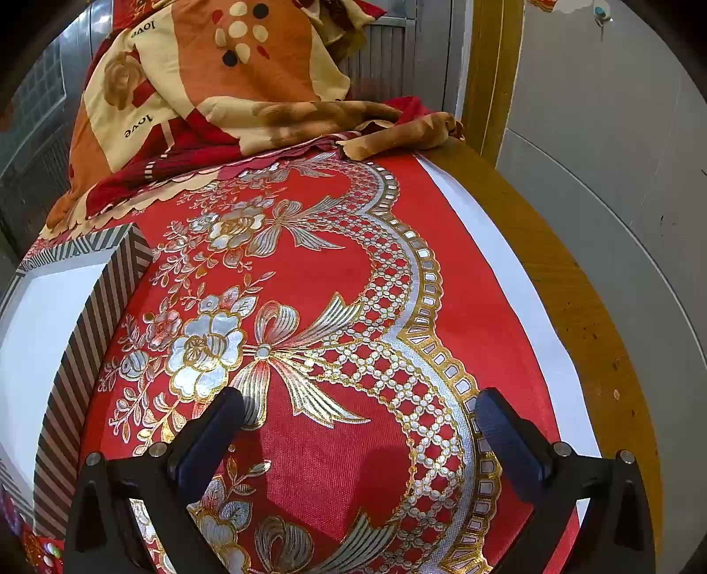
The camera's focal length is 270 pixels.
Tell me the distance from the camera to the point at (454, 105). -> 441 millimetres
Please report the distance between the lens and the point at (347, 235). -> 178 millimetres
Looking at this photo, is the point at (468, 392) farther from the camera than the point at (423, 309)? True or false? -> false
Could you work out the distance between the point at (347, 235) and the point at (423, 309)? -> 74 millimetres
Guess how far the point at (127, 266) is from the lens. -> 138 millimetres
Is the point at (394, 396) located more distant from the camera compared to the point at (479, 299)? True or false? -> false
